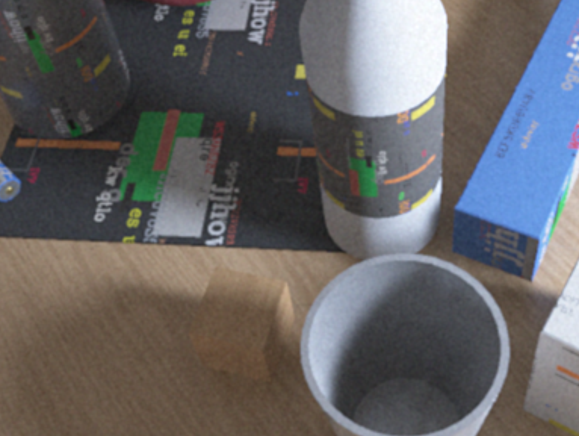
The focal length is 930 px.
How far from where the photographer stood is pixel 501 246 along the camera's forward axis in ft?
1.456

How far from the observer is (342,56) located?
35.3 cm

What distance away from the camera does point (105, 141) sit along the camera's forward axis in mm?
533

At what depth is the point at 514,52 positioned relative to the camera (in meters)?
0.542

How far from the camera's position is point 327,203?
1.495ft

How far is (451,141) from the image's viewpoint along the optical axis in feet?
1.674

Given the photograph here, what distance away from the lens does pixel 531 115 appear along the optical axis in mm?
463

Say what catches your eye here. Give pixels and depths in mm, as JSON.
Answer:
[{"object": "bottle", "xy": [374, 41], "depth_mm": 346}]
